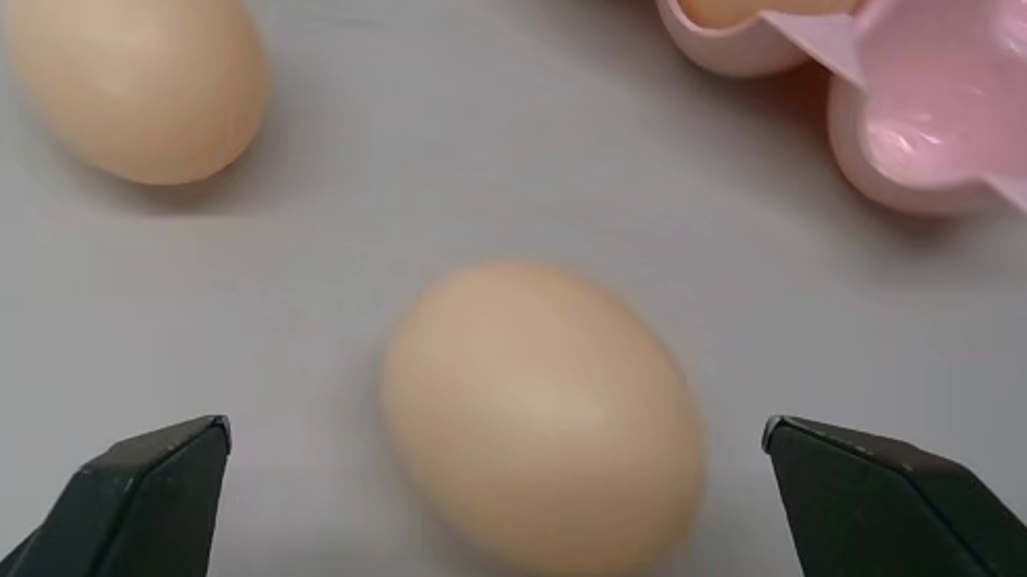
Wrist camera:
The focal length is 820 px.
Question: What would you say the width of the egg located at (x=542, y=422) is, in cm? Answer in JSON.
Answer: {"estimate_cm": 4.7}

